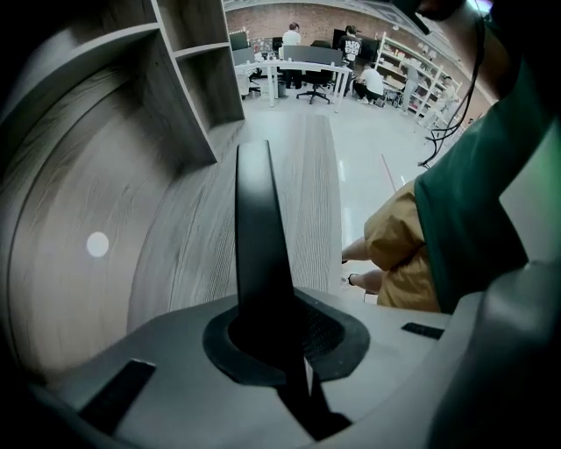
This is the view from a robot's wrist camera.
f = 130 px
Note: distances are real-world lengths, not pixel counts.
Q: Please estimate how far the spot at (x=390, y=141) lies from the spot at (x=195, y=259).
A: Just about 263.9 cm.
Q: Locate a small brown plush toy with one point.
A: I can't find the small brown plush toy in this picture.
